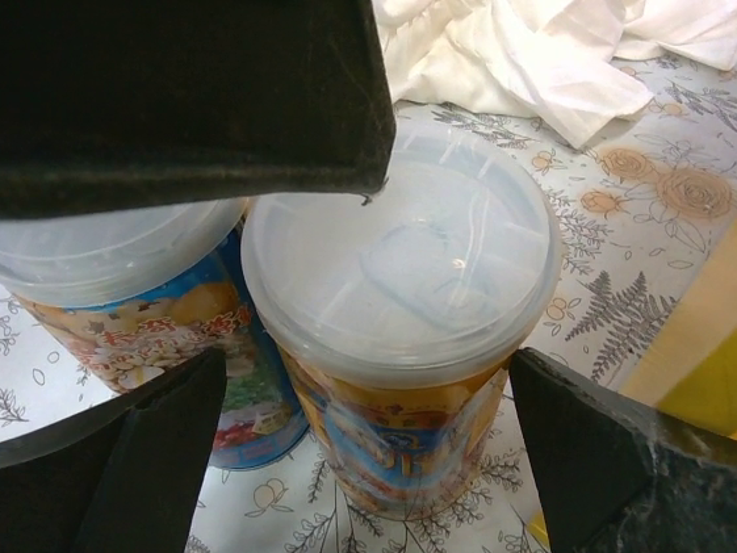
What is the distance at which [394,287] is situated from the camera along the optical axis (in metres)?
0.099

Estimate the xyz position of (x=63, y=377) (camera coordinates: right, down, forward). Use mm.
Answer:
(-150, 50, 250)

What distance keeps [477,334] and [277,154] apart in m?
0.049

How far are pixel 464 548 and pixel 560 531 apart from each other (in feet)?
0.322

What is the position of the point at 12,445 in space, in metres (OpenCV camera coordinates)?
(-0.056, 0.026, 0.079)

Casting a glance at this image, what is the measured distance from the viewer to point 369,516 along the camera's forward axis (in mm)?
204

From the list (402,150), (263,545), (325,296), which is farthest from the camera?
(263,545)

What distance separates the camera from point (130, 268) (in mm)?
106

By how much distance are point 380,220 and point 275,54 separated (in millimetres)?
52

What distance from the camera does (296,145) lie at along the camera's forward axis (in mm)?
69

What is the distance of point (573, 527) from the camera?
0.103 m

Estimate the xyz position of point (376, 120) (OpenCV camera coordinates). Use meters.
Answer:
(0.001, -0.024, 0.081)

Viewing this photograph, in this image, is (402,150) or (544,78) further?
(544,78)

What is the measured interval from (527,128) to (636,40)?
4.72 inches

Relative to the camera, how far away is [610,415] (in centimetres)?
9.1

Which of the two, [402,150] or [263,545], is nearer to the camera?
[402,150]

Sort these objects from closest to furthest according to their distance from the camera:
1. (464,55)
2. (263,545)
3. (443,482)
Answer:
(443,482) < (263,545) < (464,55)

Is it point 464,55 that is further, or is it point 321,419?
point 464,55

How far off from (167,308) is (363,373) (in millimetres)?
53

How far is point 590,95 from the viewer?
306 millimetres

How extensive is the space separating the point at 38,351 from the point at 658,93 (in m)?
0.411

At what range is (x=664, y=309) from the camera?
25.2 cm

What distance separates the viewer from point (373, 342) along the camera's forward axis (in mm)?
93
